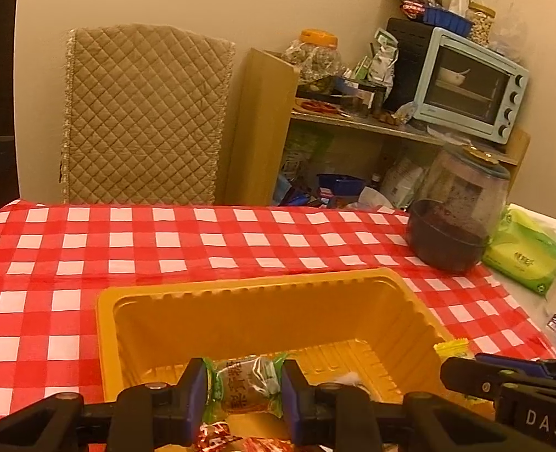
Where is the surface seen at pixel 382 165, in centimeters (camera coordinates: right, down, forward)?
(39.9, -23.6, 151.7)

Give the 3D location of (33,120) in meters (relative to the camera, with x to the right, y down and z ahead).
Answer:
(-0.765, -0.356, 1.105)

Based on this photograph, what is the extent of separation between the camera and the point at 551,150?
3.715ft

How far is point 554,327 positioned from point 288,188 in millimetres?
808

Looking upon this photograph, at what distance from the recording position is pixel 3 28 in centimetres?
205.3

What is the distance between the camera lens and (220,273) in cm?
43.1

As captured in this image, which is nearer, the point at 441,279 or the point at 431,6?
the point at 441,279

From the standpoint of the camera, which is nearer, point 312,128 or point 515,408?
point 515,408

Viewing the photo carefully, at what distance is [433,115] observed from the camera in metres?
1.164

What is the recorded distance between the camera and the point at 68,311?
1.091 ft

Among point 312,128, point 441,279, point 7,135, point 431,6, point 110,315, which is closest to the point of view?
point 110,315

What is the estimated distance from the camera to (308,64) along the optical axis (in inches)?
43.47

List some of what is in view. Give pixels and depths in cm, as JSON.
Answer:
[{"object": "green-ended candy", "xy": [246, 385], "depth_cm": 14.4}]

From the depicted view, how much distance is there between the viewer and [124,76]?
0.937 meters

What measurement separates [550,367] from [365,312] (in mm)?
215

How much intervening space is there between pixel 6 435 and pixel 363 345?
1.168 ft

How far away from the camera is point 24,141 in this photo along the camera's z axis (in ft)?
3.702

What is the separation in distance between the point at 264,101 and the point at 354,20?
1.635 feet
